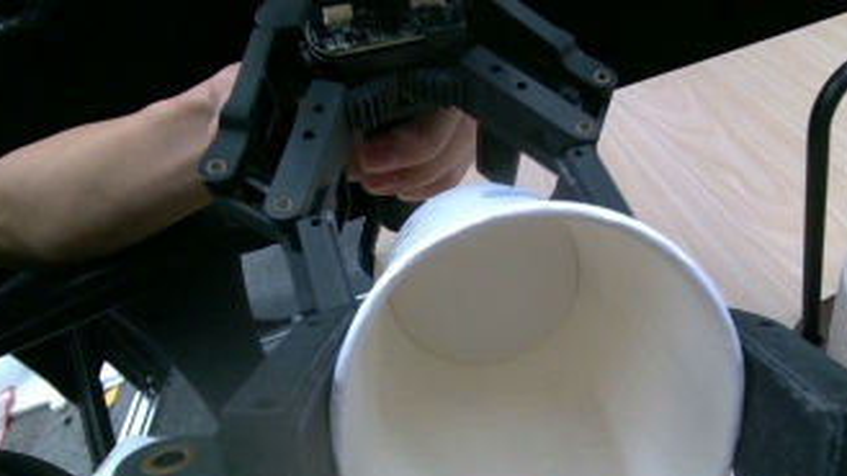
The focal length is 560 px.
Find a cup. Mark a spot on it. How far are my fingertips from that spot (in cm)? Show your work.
Where the fingertips would meet: pixel (529, 340), depth ~ 11.2 cm
Cup: pixel (536, 397), depth ~ 14.3 cm
Ahead = object depth - fingertip depth = 14.3 - 11.2 = 3.1 cm
Right of the fingertips ~ 0.4 cm
Down from the fingertips ~ 1.6 cm
Distance = sqrt(ahead**2 + right**2 + down**2) = sqrt(3.1**2 + 0.4**2 + 1.6**2) = 3.5 cm
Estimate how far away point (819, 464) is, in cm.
6.7
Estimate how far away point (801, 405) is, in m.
0.07
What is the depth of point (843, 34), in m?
0.44
